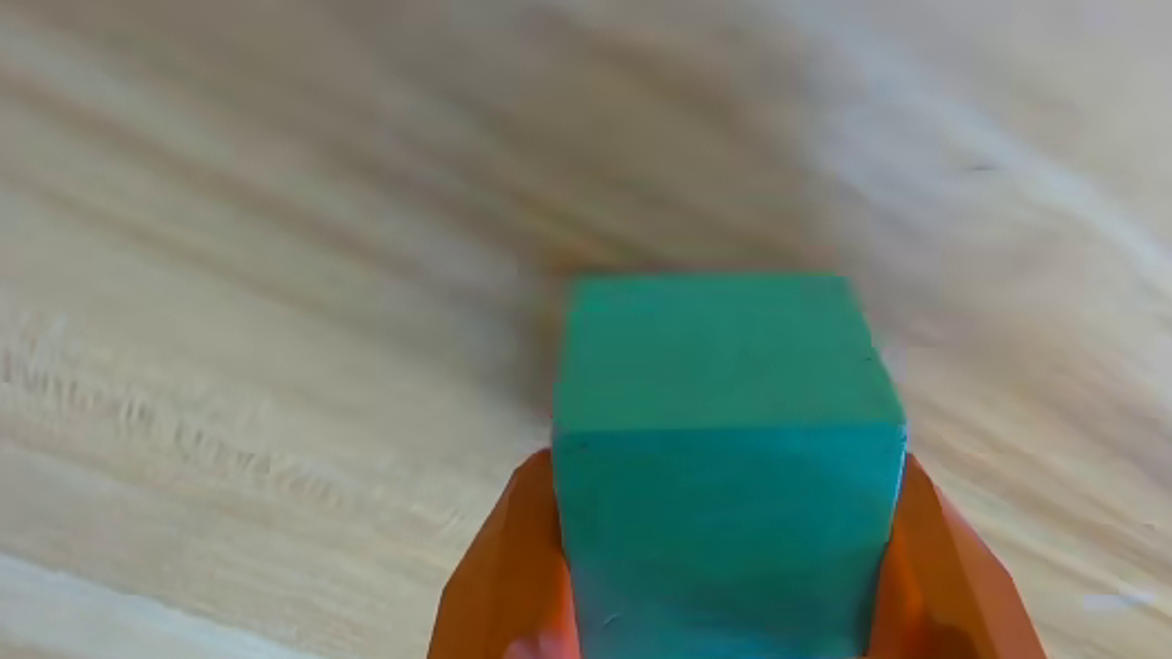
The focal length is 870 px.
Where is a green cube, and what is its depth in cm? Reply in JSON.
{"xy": [719, 461], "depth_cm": 10.0}
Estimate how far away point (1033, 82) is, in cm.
12.6
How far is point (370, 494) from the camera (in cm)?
16.3
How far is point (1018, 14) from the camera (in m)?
0.121
